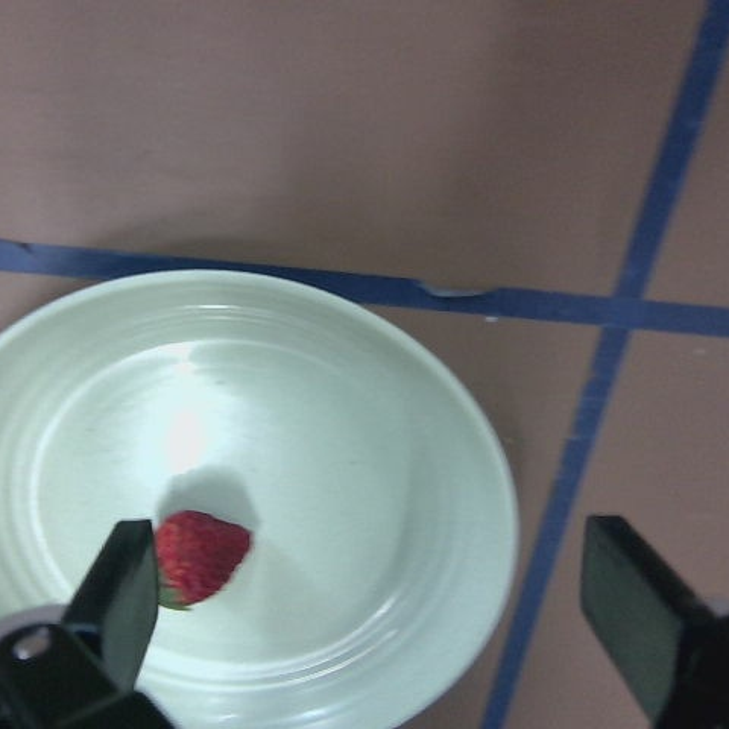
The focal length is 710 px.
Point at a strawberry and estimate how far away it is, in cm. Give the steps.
Location: (201, 547)
Edge pixels: (203, 514), (203, 599)
Span in pixels = 599 - 514 = 85 px
Actual span ≈ 2.9 cm
Distance = focal length × actual span / span in pixels = 710 × 2.9 / 85 = 24.2 cm
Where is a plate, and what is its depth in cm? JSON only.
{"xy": [248, 398], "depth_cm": 23.3}
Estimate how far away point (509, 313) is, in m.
0.228
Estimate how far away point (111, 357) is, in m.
0.226
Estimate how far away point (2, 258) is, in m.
0.220
